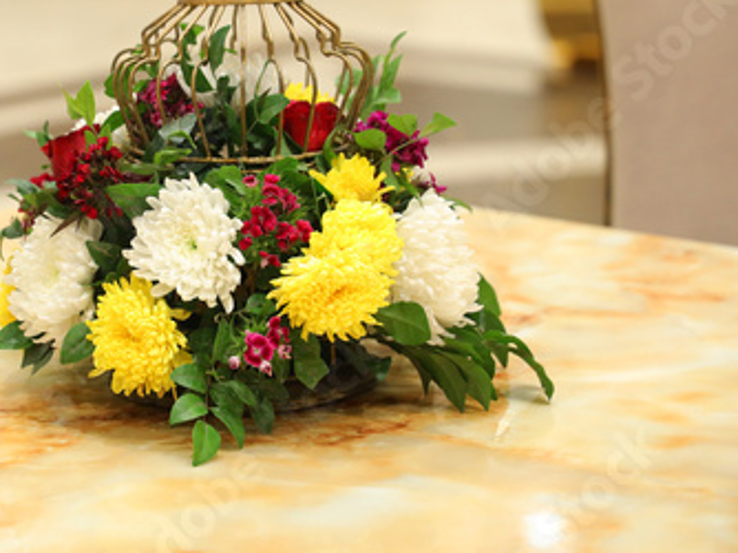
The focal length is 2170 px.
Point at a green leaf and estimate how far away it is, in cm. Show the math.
Position in the image: (526, 359)
Opposite edges: (498, 332), (553, 397)
Size in pixels = √((553 - 498)² + (397 - 332)²) = 85 px
Actual size ≈ 5.6 cm
Distance = focal length · actual size / size in pixels = 2170 · 5.6 / 85 = 143.0 cm
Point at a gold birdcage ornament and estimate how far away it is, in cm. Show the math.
Position in the image: (244, 51)
Opposite edges: (155, 21), (363, 100)
Size in pixels = √((363 - 155)² + (100 - 21)²) = 222 px
Actual size ≈ 14.9 cm
Distance = focal length · actual size / size in pixels = 2170 · 14.9 / 222 = 145.6 cm
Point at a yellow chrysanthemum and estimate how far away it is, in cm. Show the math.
Position in the image: (341, 273)
Opposite edges: (303, 332), (385, 206)
Size in pixels = √((385 - 303)² + (332 - 206)²) = 150 px
Actual size ≈ 9.4 cm
Distance = focal length · actual size / size in pixels = 2170 · 9.4 / 150 = 136.0 cm
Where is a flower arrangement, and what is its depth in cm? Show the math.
Position in the image: (246, 246)
Opposite edges: (20, 215), (493, 290)
Size in pixels = √((493 - 20)² + (290 - 215)²) = 479 px
Actual size ≈ 30.9 cm
Distance = focal length · actual size / size in pixels = 2170 · 30.9 / 479 = 140.0 cm
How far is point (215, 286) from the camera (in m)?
1.352
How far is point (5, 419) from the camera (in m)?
1.417
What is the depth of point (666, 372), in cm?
148.3
